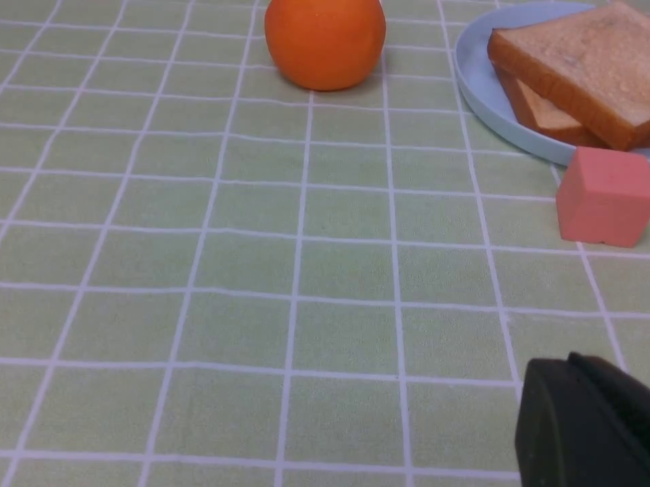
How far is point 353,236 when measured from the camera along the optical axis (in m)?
0.31

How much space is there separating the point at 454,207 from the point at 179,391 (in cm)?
17.2

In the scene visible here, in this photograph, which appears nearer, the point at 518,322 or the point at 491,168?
the point at 518,322

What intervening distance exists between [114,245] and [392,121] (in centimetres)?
18.3

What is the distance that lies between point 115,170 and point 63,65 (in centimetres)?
11.8

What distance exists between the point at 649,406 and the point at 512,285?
0.20 m

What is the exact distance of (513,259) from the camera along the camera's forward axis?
0.997 feet

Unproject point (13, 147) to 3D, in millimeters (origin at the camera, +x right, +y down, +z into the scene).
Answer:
(-173, -54, 344)

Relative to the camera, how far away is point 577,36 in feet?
1.30

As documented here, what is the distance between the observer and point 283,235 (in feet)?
1.01

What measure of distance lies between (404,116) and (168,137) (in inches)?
5.71

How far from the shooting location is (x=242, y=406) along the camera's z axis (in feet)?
0.79

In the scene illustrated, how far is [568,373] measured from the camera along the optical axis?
0.349ft

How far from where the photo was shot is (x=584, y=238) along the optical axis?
0.31 metres

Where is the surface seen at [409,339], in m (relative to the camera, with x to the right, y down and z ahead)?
(0.037, 0.042, 0.267)

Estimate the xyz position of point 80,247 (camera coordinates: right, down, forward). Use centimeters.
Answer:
(-11.7, 0.2, 29.5)

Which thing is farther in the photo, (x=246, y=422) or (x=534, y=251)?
(x=534, y=251)

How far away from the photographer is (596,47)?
0.39 meters

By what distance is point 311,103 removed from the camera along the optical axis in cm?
38.9

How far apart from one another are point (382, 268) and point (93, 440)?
146 millimetres

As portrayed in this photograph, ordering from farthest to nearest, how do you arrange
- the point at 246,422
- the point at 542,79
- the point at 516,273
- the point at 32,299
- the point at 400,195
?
the point at 542,79 > the point at 400,195 > the point at 516,273 > the point at 32,299 > the point at 246,422

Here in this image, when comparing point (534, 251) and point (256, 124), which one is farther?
point (256, 124)

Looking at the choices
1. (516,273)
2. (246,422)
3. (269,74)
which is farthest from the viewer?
(269,74)
